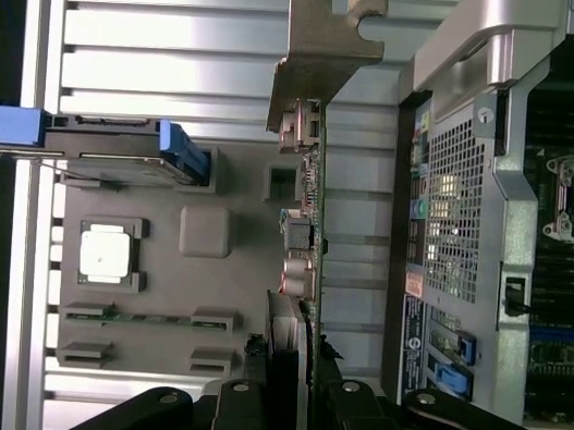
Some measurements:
depth offset the surface at (452,287) relative to the silver metal bracket at (328,34):
7 inches
the surface at (193,192) observed depth:
14 inches
the surface at (73,407) z distance from camera:
15 inches
distance to the surface at (222,98) minus distance to the surface at (481,197):
6 inches
depth to the surface at (47,16):
15 inches
